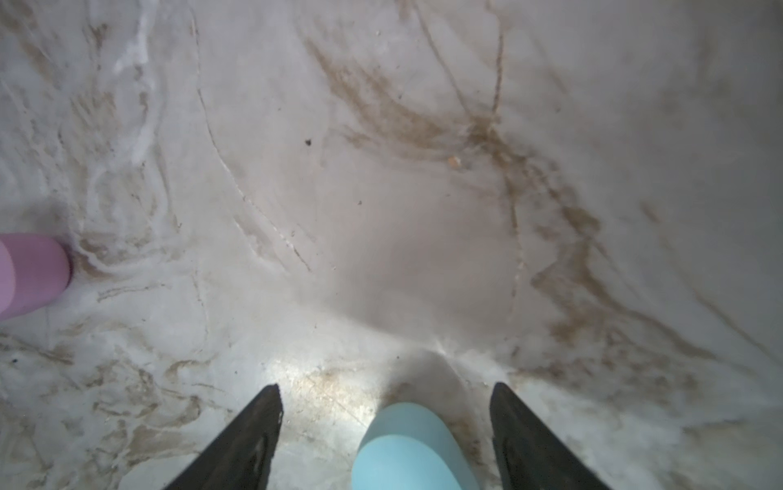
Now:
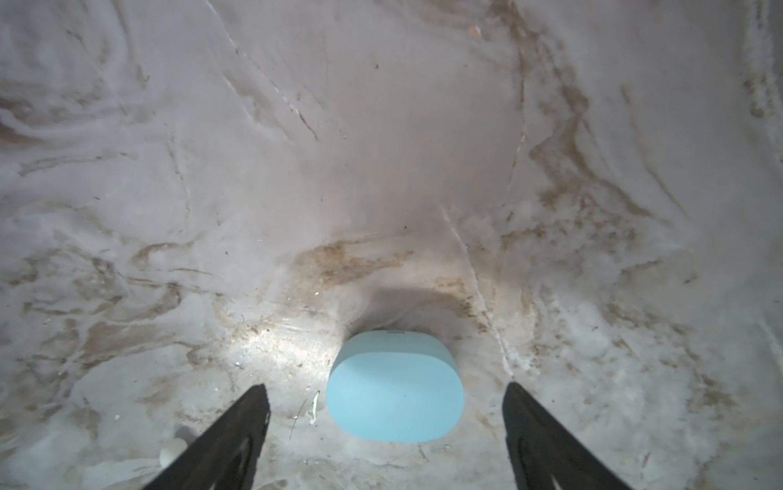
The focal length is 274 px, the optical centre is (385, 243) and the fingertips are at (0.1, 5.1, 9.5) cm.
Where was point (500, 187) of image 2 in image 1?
[499, 318]
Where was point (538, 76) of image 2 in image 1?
[531, 200]
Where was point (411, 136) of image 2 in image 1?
[398, 266]
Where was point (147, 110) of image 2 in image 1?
[179, 249]
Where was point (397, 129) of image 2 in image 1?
[383, 259]
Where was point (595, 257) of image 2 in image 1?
[639, 408]
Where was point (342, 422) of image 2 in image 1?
out of view
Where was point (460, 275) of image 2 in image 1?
[462, 414]
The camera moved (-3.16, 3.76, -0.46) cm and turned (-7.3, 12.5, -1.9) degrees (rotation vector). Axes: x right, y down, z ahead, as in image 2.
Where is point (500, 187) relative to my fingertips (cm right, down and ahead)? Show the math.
In image 1: (499, 318)
Lens distortion: small, but non-square pixels can throw off triangulation
Depth by eye ≈ 12.2 cm
Right of the camera ≈ 5.1 cm
Down from the camera ≈ -2.3 cm
From the fingertips = (right, down, depth) - fingertips = (5.1, -2.3, 12.2) - (0.1, 5.1, 9.5) = (5.0, -7.4, 2.7) cm
Between the fingers? no
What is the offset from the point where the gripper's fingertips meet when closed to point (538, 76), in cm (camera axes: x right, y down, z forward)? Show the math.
In image 1: (531, 200)
Lens distortion: small, but non-square pixels can throw off triangulation
Depth by eye ≈ 11.4 cm
Right of the camera ≈ 6.4 cm
Down from the camera ≈ -6.5 cm
From the fingertips = (right, down, depth) - fingertips = (6.4, -6.5, 11.4) - (0.1, 5.1, 9.5) = (6.3, -11.6, 1.9) cm
Between the fingers? no
